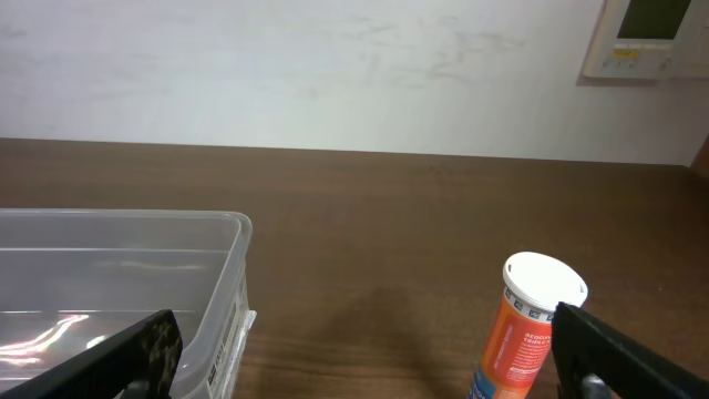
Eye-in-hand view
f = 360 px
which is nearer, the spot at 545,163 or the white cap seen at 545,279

white cap seen at 545,279

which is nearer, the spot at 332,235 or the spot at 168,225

spot at 168,225

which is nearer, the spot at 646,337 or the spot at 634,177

spot at 646,337

